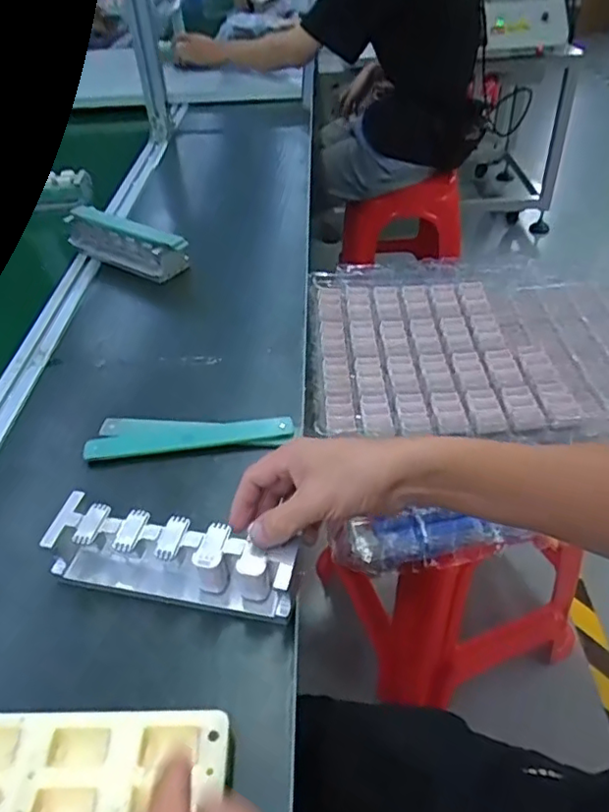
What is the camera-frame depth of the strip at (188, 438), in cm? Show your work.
Edge pixels: (85, 442), (294, 425)
True size parallel to the image plane ≈ 20.1 cm
Size in pixels = √((294 - 85)² + (442 - 425)²) = 210 px
Focal length ≈ 590 px
Distance from the camera = focal length × true size / size in pixels = 590 × 20.1 / 210 = 56.5 cm
